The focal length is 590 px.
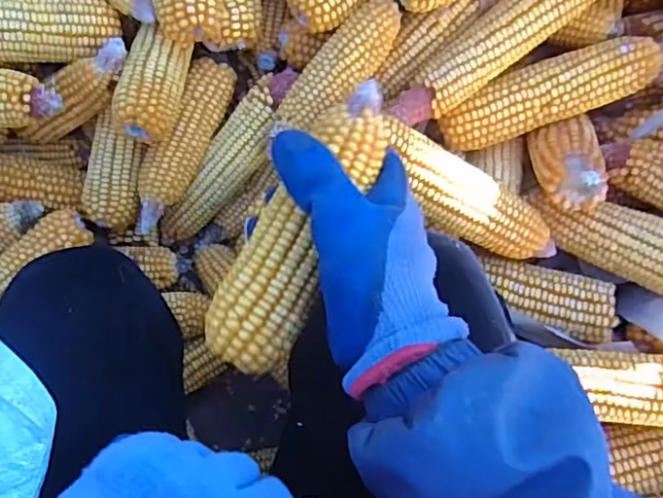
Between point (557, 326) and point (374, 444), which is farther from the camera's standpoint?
point (557, 326)

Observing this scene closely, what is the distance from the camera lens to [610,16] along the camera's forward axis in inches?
20.54

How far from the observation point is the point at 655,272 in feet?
1.616

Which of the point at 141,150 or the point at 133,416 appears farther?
the point at 141,150

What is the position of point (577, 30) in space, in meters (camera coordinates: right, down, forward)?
(0.200, -0.182, 0.523)

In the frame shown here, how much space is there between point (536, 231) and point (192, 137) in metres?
0.304

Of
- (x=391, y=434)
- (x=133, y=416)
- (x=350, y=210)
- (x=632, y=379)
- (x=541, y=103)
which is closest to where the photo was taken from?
(x=391, y=434)

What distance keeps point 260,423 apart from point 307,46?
38.0 centimetres

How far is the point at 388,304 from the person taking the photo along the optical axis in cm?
29.7

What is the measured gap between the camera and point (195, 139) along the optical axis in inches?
20.62

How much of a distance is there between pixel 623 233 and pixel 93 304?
416 millimetres

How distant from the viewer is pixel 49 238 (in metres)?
0.500

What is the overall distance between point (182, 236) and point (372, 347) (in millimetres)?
332

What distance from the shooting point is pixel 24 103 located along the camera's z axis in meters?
0.450

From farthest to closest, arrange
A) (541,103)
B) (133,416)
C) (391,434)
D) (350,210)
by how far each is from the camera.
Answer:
1. (541,103)
2. (133,416)
3. (350,210)
4. (391,434)

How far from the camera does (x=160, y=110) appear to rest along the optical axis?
0.474 metres

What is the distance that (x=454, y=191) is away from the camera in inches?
18.96

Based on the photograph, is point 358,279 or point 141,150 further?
point 141,150

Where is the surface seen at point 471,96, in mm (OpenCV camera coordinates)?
(114, -128, 516)

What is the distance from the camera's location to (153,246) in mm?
576

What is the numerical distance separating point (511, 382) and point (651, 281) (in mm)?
284

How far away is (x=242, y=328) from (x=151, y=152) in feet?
0.829

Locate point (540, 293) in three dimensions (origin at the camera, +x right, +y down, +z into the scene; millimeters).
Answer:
(169, 37, 520)
